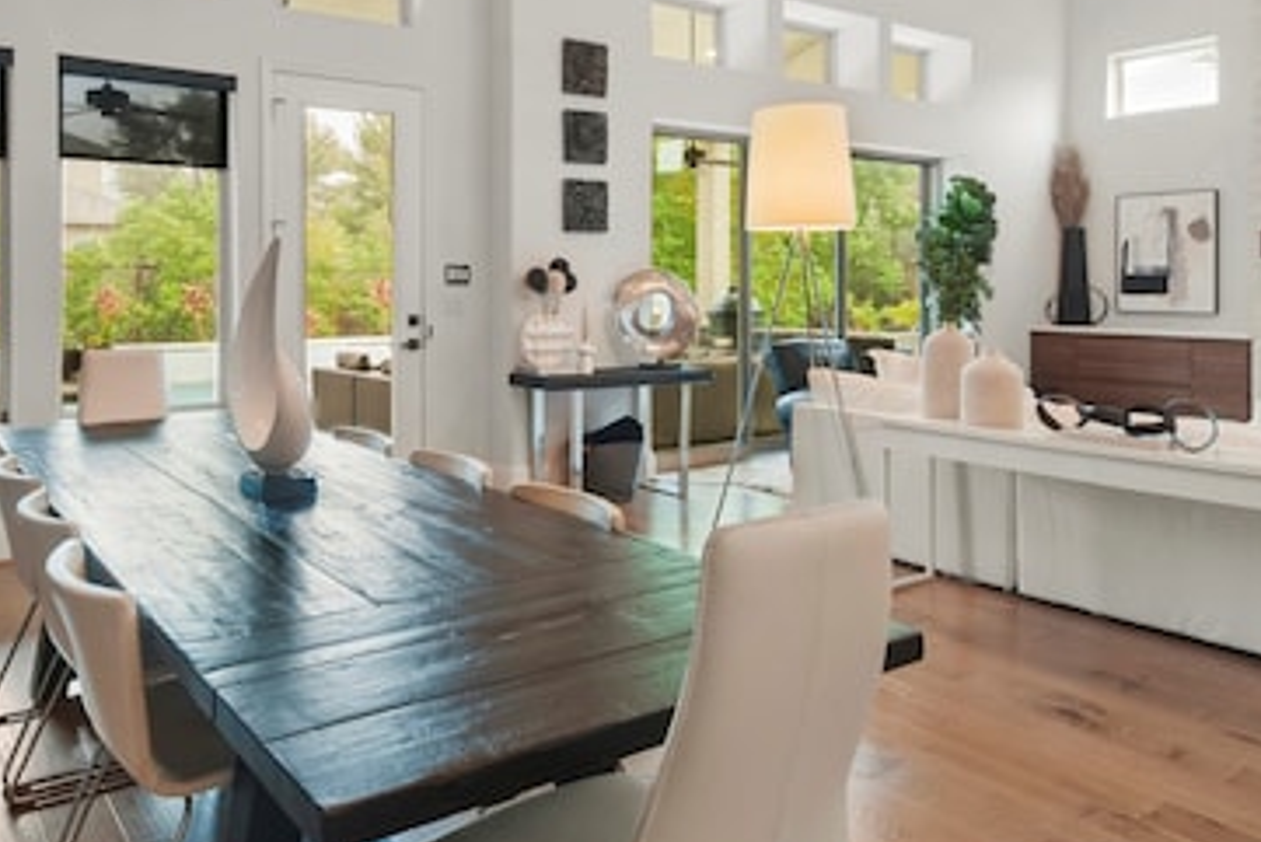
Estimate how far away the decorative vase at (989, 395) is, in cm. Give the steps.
Edge pixels: (993, 352), (994, 429)
Actual size ≈ 27.9 cm
Size in pixels = √((994 - 993)² + (429 - 352)²) = 77 px
Focal length ≈ 1050 px
Depth = focal length × actual size / size in pixels = 1050 × 27.9 / 77 = 380.5 cm
